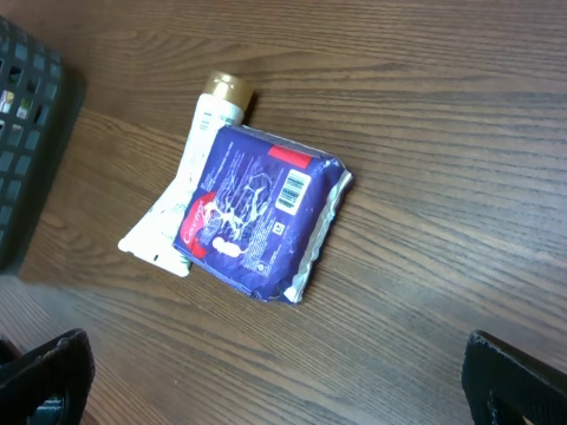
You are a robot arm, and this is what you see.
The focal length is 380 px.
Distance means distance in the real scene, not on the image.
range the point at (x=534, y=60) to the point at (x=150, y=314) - 43.3 cm
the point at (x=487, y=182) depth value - 29.1 cm
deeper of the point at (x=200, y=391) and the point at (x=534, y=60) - the point at (x=200, y=391)
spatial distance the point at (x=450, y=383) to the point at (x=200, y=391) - 23.7 cm
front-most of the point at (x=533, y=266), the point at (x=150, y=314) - the point at (x=533, y=266)
